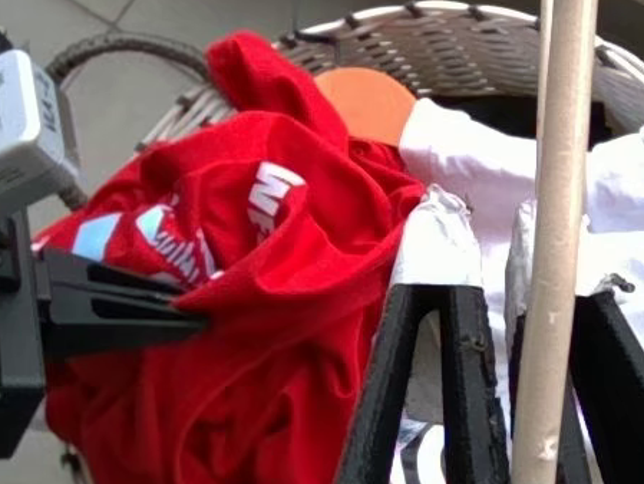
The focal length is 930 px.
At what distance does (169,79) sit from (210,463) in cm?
68.4

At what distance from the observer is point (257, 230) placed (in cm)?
41.3

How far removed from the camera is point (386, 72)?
0.545 metres

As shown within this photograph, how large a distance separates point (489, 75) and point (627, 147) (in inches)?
5.34

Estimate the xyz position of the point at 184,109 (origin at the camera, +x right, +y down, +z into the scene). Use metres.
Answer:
(-0.080, -0.079, 0.568)

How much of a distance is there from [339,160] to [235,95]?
0.258 ft

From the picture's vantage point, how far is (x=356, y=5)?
3.136 ft

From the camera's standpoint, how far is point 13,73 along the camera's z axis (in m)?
0.283

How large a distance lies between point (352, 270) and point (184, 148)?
9.8 centimetres

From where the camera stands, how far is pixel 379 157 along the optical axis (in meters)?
0.467

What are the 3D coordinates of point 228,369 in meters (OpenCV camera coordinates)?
(-0.038, 0.054, 0.396)

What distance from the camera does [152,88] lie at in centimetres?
103.8

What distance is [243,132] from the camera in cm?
42.6

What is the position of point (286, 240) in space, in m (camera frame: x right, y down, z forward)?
(-0.014, -0.001, 0.388)

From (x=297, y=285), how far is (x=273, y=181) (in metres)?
0.053

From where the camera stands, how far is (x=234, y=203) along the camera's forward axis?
1.349 feet

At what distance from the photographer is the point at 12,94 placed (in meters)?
0.279
